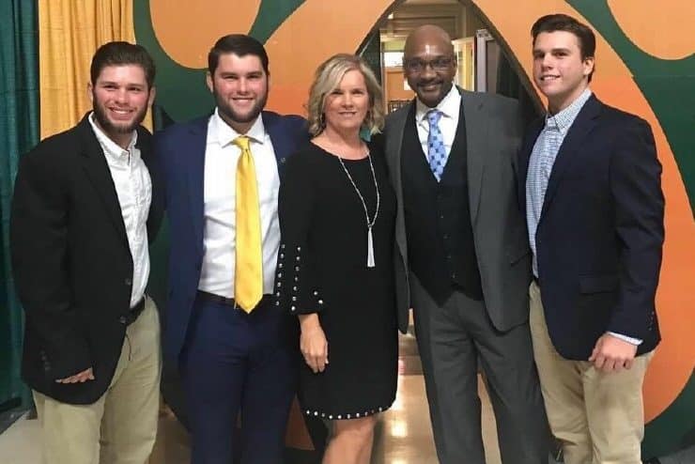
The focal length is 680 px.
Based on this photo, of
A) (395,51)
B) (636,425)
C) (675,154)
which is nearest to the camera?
(636,425)

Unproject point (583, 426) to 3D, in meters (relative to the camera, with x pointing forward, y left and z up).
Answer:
(1.85, -0.65, -0.53)

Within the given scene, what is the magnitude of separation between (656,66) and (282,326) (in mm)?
1592

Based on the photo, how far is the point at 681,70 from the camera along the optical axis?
2357mm

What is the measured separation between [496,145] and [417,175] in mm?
233

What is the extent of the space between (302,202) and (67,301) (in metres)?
0.61

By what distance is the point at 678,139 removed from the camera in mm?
2389

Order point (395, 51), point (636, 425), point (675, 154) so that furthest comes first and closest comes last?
point (395, 51)
point (675, 154)
point (636, 425)

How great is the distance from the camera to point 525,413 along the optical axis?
1927 mm

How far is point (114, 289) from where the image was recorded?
64.7 inches

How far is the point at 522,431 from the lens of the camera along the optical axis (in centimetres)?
194

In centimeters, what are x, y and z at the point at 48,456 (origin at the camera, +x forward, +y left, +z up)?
(166, 73, -55)

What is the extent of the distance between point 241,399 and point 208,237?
19.1 inches

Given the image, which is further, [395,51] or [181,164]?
[395,51]

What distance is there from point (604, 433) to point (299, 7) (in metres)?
1.68

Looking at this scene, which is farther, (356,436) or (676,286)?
(676,286)

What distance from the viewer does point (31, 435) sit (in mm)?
2764

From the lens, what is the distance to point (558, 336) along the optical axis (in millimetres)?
1724

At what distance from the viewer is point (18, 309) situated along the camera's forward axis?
9.07 ft

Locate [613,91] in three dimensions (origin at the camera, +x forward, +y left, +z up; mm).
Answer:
(2371, -934, 493)

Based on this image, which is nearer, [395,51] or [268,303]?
[268,303]

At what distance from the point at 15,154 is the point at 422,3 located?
288 cm

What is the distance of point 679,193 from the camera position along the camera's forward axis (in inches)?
94.3
